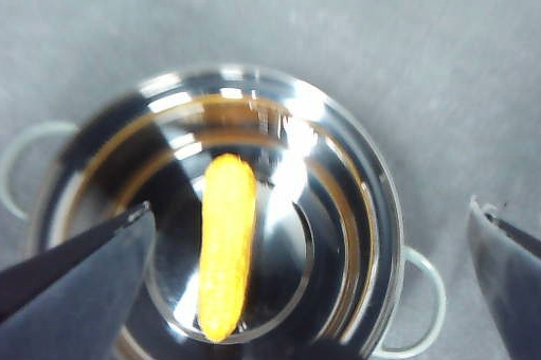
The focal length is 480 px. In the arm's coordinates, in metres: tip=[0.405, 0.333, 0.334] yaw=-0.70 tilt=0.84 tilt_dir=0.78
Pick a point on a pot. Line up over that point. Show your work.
Pot: at (380, 191)
Spot straight below the gripper: (279, 311)
Offset right in the image ≈ 0.064 m
Offset up in the image ≈ 0.073 m
Image right, in the arm's axes = (cos(yaw), sin(yaw)) = (cos(-0.70), sin(-0.70)) = (0.765, -0.644)
Image up, in the arm's axes = (-sin(yaw), cos(yaw)) = (0.644, 0.765)
Move = offset right * image right + offset up * image up = 0.064 * (0.765, -0.644) + 0.073 * (0.644, 0.765) = (0.096, 0.015) m
Target = tip + move = (0.405, 0.333) + (0.096, 0.015) = (0.501, 0.348) m
Length of the move = sqrt(0.096^2 + 0.015^2) = 0.097 m
Lined up before moving (within 0.02 m)? 0.097 >= 0.02, so no
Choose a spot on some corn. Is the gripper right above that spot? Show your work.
Corn: at (227, 243)
Spot straight below the gripper: (279, 311)
Offset right in the image ≈ -0.043 m
Offset up in the image ≈ 0.041 m
Image right, in the arm's axes = (cos(yaw), sin(yaw)) = (cos(-0.70), sin(-0.70)) = (0.765, -0.644)
Image up, in the arm's axes = (-sin(yaw), cos(yaw)) = (0.644, 0.765)
Move = offset right * image right + offset up * image up = -0.043 * (0.765, -0.644) + 0.041 * (0.644, 0.765) = (-0.006, 0.059) m
Target = tip + move = (0.405, 0.333) + (-0.006, 0.059) = (0.399, 0.392) m
Length of the move = sqrt((-0.006)^2 + 0.059^2) = 0.059 m
Lined up (within 0.02 m)? 0.059 >= 0.02, so no
